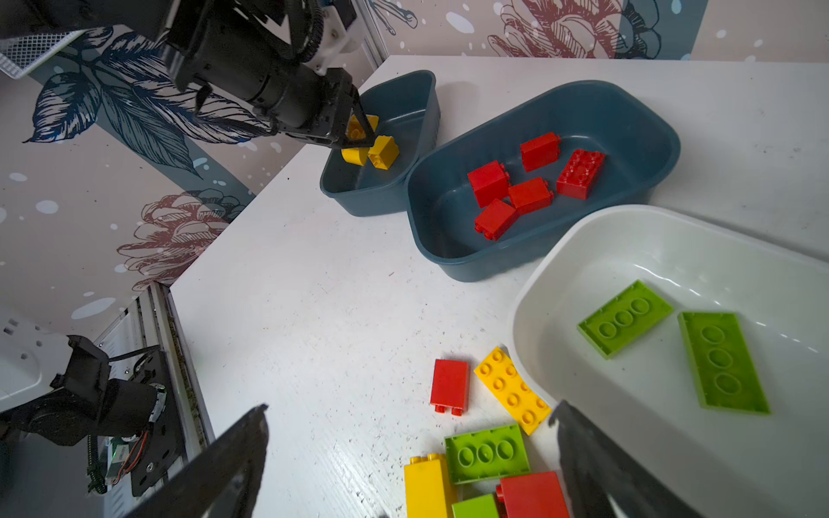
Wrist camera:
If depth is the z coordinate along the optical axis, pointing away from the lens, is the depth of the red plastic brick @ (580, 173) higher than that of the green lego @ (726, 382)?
yes
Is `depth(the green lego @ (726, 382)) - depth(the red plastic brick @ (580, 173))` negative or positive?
negative
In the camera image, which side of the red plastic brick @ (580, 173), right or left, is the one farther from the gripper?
right
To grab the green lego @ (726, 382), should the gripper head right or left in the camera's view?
right
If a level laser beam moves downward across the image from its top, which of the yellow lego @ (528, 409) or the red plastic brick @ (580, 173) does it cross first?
the red plastic brick
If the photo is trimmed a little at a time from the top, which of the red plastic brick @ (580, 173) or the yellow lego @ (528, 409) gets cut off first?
the red plastic brick
